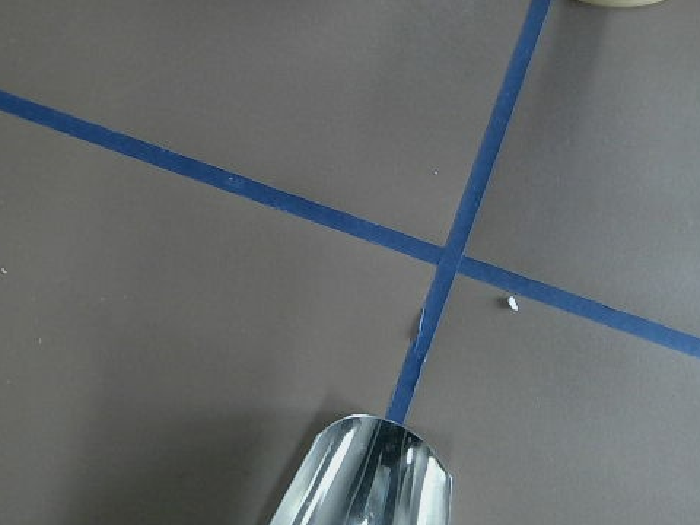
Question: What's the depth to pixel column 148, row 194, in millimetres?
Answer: About 349 millimetres from the camera.

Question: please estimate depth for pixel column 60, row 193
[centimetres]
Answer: I'd say 34.7 centimetres.

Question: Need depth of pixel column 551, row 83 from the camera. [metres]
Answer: It's 0.360 metres away.

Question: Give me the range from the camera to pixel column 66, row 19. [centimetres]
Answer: Approximately 35.2 centimetres.

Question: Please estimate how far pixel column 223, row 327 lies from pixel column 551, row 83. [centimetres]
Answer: Somewhere around 21.6 centimetres.

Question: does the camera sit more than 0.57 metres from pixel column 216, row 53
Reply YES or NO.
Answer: NO

